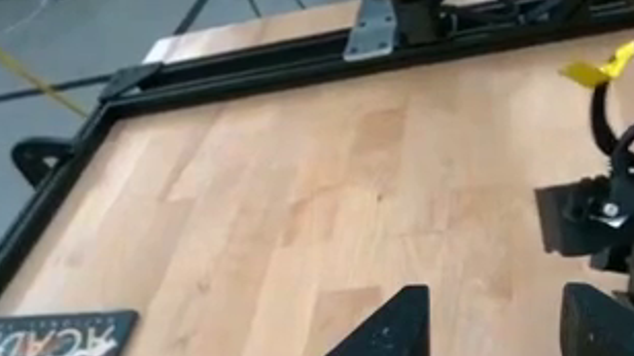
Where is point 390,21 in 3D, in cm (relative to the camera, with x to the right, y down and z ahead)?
(8.0, -16.6, 71.6)

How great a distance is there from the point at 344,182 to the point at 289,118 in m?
0.136

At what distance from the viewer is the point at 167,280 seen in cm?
56.5

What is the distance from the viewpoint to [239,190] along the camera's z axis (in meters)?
0.625

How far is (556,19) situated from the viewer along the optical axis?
61.9 cm

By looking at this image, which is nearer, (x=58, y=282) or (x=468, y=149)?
(x=468, y=149)

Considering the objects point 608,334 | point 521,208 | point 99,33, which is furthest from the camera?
point 99,33

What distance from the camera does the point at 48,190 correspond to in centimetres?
71.6

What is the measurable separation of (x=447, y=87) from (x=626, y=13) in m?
0.183

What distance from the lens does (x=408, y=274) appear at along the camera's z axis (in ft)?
1.555

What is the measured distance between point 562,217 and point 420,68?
1.409 feet

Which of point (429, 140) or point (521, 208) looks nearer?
point (521, 208)

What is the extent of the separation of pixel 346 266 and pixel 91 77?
2910 mm

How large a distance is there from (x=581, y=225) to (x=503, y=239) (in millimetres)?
205

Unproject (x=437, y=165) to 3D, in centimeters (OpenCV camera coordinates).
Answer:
(10.1, -1.0, 55.2)

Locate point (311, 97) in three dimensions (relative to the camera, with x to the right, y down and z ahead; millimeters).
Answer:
(-3, -82, 704)

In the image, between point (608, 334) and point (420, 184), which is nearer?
point (608, 334)

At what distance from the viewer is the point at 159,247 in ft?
1.977

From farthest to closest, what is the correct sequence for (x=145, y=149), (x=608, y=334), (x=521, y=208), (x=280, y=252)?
(x=145, y=149) → (x=280, y=252) → (x=521, y=208) → (x=608, y=334)

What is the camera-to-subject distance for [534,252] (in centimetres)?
44.5

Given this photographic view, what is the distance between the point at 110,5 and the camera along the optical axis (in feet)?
12.512

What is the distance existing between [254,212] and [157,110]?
9.90 inches

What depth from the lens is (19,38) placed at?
12.676ft
